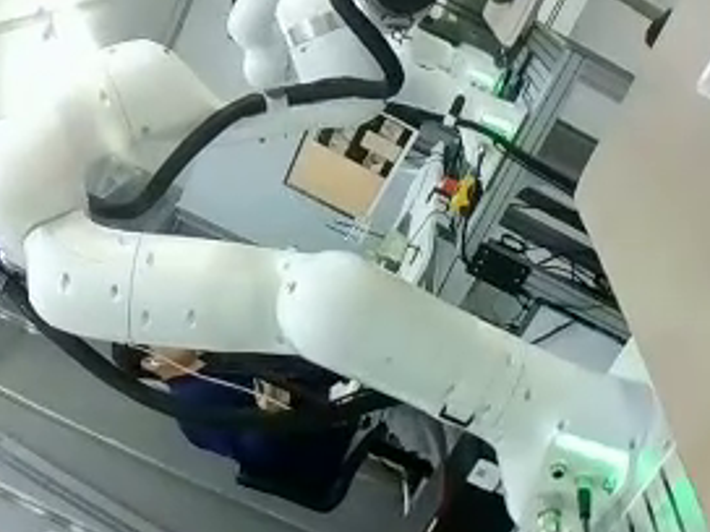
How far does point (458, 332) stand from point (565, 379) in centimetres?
12.1

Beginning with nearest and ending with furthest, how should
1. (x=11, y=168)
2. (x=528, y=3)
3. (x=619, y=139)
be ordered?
1. (x=11, y=168)
2. (x=619, y=139)
3. (x=528, y=3)

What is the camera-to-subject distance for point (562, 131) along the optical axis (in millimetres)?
2549

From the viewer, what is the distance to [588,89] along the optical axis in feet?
8.363

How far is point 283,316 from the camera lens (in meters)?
0.857

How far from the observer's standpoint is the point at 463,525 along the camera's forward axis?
227.3cm

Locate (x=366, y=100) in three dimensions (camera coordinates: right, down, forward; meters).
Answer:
(0.012, -0.182, 1.021)

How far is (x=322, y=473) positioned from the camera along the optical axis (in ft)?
9.717

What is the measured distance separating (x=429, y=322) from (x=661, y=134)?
0.932 ft

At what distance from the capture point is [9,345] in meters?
3.928

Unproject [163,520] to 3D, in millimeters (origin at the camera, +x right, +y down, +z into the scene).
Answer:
(-785, 1024, 3673)

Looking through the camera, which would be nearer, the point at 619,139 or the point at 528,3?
the point at 619,139

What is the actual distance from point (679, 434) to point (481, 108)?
1863mm

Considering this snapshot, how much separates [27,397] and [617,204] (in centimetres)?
337.0

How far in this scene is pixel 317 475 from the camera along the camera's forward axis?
9.705 ft

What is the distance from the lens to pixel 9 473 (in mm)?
3473

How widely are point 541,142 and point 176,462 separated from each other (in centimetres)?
234.0

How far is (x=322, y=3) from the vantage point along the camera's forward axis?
3.279ft

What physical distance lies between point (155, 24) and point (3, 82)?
164.4 centimetres

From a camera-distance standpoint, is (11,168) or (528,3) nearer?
(11,168)

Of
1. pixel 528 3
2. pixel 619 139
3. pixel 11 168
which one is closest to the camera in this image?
pixel 11 168

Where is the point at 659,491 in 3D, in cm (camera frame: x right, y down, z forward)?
(27.8, 20.6, 81.5)
